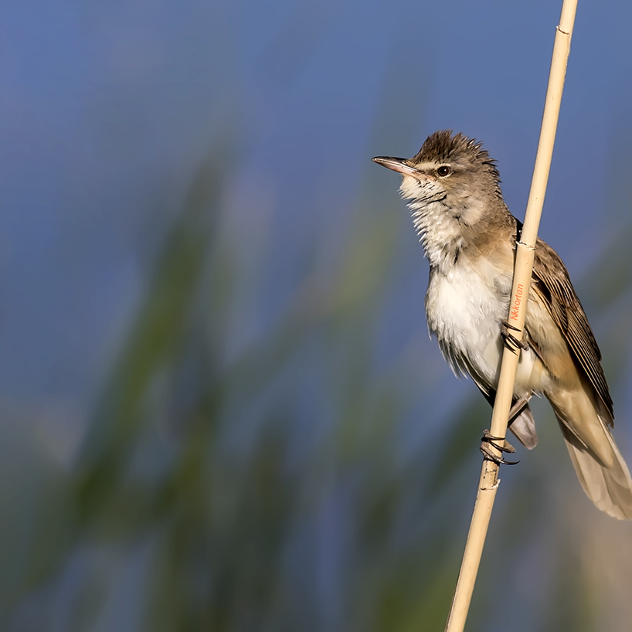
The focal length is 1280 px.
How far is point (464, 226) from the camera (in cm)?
52.5
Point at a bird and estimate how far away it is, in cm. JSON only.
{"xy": [483, 304], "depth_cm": 51.3}
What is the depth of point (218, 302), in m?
0.51
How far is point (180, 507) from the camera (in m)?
0.52
